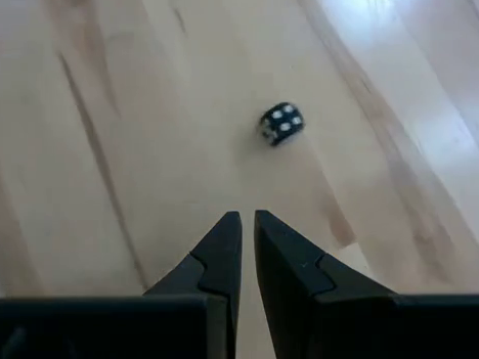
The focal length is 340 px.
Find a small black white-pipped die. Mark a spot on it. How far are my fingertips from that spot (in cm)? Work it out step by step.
Where the fingertips would meet: at (254, 230), depth ≈ 10.9 cm
Small black white-pipped die: at (280, 124), depth ≈ 13.5 cm
Ahead = object depth - fingertip depth = 13.5 - 10.9 = 2.6 cm
Right of the fingertips ≈ 1.3 cm
Down from the fingertips ≈ -3.8 cm
Straight-line distance = √(ahead² + right² + down²) = √(2.6² + 1.3² + (-3.8)²) = 4.8 cm
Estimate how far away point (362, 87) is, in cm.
16.5
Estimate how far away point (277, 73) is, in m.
0.16
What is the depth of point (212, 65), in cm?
15.3
